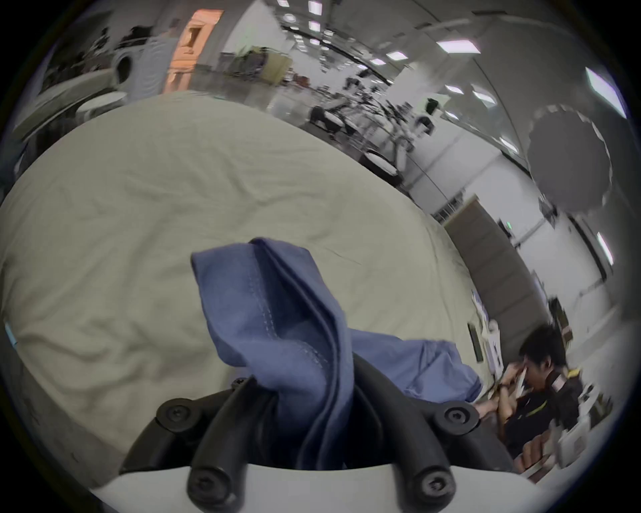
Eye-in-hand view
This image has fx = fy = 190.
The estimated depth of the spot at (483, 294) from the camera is 841 mm.
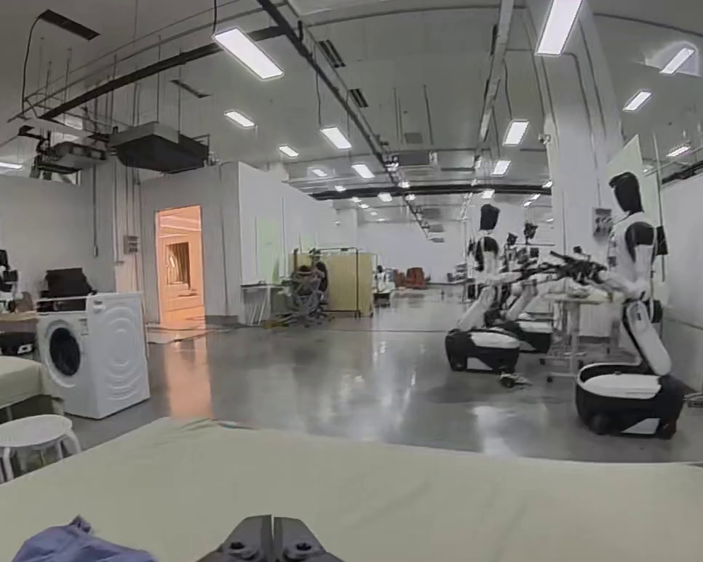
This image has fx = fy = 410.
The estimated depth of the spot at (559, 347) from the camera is 4693 mm.
